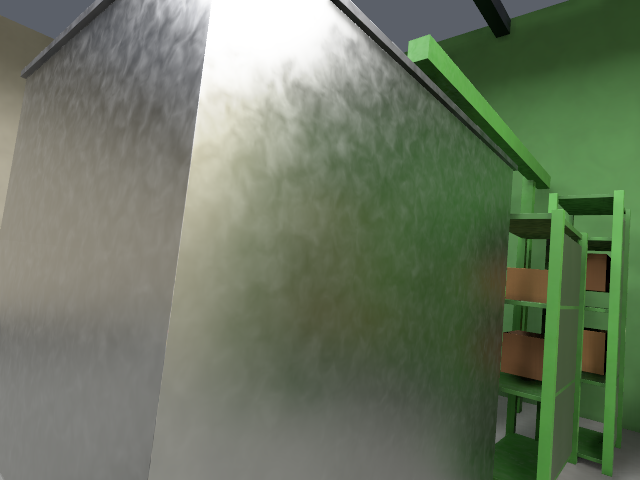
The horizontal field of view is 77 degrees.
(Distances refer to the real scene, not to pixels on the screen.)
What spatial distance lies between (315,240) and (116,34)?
0.820m

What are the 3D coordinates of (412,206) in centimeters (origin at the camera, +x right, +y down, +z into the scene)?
(33.9, -12.3, 146.2)

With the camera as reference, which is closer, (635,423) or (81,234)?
(81,234)

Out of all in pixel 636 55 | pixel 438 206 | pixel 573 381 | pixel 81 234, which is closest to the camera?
pixel 81 234

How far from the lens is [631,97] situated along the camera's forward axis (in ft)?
12.895

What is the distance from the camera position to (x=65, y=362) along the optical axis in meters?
1.060

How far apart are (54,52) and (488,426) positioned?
268.3cm

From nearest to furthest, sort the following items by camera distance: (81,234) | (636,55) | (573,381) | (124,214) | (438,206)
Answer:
1. (124,214)
2. (81,234)
3. (438,206)
4. (573,381)
5. (636,55)

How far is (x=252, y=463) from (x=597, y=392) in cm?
412.3

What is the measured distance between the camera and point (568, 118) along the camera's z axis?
4.266 metres

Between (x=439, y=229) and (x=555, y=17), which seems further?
(x=555, y=17)

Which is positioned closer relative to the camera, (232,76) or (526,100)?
(232,76)

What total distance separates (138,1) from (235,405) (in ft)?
3.471

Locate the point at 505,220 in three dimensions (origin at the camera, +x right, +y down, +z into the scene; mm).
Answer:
(1074, -113, 2311)

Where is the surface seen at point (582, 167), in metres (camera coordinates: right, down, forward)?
(2.711, -0.749, 4.122)

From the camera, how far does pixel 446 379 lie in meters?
1.732

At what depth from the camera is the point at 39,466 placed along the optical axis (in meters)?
1.083

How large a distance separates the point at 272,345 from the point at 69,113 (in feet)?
3.446

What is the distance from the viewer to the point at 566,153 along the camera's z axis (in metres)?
4.235

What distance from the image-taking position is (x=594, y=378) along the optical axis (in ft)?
9.332

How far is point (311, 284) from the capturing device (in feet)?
3.460

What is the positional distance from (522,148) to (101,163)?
10.820 ft

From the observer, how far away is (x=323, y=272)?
1.090 meters
